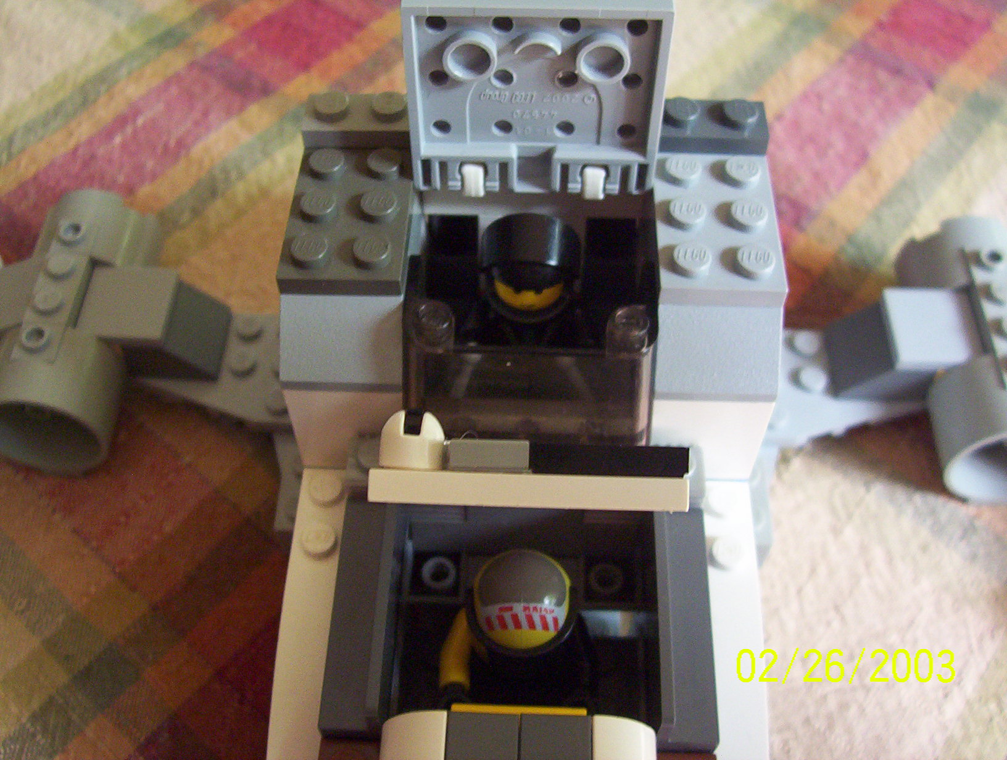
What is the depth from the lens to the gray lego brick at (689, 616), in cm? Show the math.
Edges: (683, 512), (688, 750)
True size across the view ≈ 3.1 cm
Apparent size = √((688 - 683)² + (750 - 512)²) = 238 px
Focal length ≈ 1250 px
Depth = focal length × true size / apparent size = 1250 × 3.1 / 238 = 16.3 cm
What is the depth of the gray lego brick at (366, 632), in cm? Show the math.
Edges: (378, 503), (351, 736)
True size across the view ≈ 3.1 cm
Apparent size = √((378 - 351)² + (736 - 503)²) = 235 px
Depth = focal length × true size / apparent size = 1250 × 3.1 / 235 = 16.5 cm
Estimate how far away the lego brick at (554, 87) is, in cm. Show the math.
Edges: (407, 99), (664, 99)
True size across the view ≈ 3.2 cm
Apparent size = 664 - 407 = 257 px
Depth = focal length × true size / apparent size = 1250 × 3.2 / 257 = 15.6 cm
